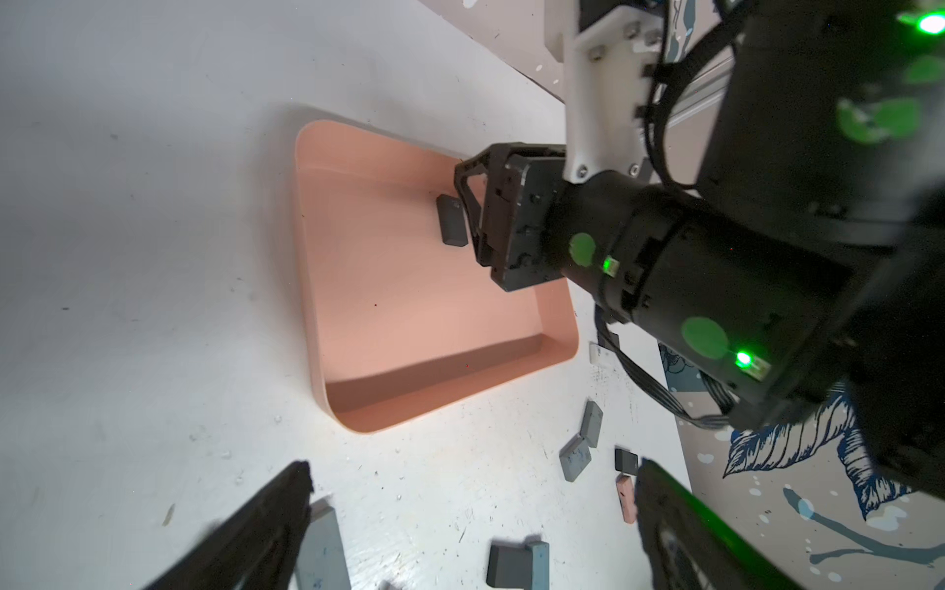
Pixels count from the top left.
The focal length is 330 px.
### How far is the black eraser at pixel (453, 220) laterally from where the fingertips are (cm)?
Left by 1.6 cm

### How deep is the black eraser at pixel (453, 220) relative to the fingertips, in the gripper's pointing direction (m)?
Roughly 0.244 m

